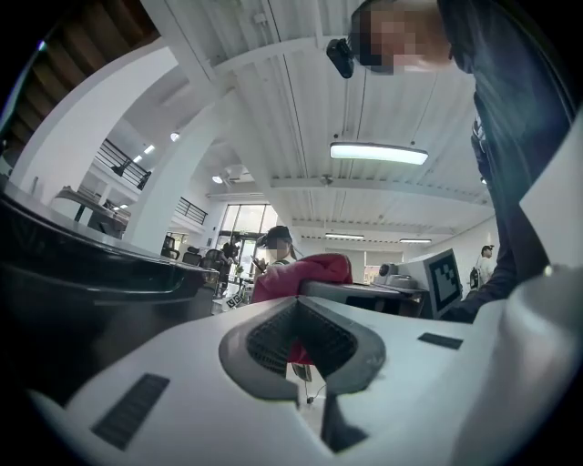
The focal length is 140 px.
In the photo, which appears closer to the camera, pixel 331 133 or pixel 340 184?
pixel 331 133

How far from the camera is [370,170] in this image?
1.977 metres

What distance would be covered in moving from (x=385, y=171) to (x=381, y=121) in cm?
90.9

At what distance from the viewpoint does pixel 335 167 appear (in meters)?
2.069

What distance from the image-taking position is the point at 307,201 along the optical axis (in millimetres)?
3199

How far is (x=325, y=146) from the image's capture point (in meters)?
1.725

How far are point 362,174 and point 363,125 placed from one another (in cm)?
90.0

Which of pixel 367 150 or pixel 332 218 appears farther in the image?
pixel 332 218

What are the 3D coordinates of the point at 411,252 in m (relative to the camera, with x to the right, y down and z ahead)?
(4.581, 0.916, 4.425)

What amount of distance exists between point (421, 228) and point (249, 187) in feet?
23.450

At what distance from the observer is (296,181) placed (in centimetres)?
241.2

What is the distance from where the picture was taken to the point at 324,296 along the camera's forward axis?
0.415 ft

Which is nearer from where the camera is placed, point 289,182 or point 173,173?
point 173,173

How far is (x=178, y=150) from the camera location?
2.374ft

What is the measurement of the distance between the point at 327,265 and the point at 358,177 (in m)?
2.473

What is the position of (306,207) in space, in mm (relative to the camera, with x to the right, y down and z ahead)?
(303, -571, 3467)

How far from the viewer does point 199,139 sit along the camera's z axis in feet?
2.874

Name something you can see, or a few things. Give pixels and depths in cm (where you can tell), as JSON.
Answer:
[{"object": "cloth", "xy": [305, 273], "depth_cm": 13.9}, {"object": "fridge", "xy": [83, 282]}]
